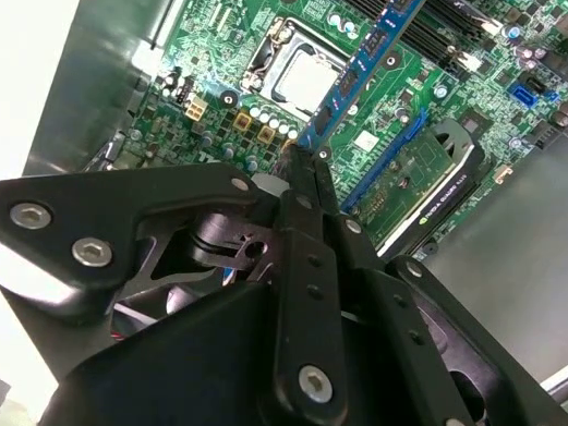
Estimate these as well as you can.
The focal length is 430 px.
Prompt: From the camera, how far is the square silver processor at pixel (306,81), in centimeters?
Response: 27.0cm or so.

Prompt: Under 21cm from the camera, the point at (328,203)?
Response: yes

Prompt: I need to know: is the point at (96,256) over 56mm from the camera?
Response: yes

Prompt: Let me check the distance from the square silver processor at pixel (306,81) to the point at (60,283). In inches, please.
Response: ~9.0in

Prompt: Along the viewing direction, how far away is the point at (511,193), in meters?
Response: Maybe 0.298m.

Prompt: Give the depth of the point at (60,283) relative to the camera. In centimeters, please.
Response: Close to 6.8cm.

